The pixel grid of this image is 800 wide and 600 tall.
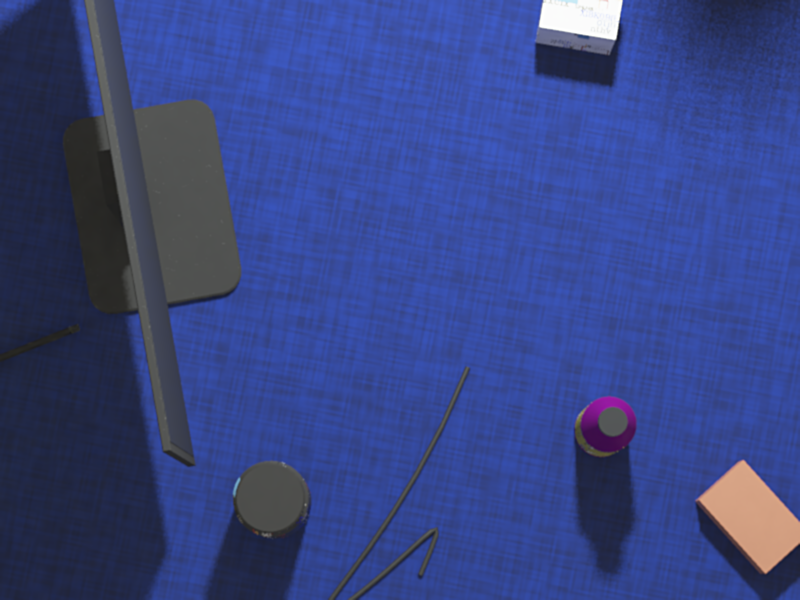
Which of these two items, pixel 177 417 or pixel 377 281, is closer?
pixel 177 417

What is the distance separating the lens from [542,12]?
10.651 feet

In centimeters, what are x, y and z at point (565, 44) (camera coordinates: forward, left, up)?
(332.1, -18.3, 28.2)

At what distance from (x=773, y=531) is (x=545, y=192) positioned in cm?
44.8

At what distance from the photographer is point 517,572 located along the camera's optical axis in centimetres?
328.4

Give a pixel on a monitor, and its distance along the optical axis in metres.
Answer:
[155,214], 3.309 metres

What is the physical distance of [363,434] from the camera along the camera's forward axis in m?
3.30

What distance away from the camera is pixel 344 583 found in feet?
10.75

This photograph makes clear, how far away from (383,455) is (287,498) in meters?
0.19

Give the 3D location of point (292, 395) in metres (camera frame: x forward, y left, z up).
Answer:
(3.301, 0.118, -0.105)

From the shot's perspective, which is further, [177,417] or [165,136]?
[165,136]

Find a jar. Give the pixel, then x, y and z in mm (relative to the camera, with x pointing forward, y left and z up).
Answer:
[272, 499], at (3142, 133, -209)

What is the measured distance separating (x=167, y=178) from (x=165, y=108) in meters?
0.08

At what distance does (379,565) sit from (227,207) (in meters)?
0.43

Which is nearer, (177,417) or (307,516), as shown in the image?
(177,417)

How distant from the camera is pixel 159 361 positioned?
9.438 ft

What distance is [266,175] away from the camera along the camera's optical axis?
130.86 inches

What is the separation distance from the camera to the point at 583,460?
3.30m

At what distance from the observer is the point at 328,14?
3.34 m
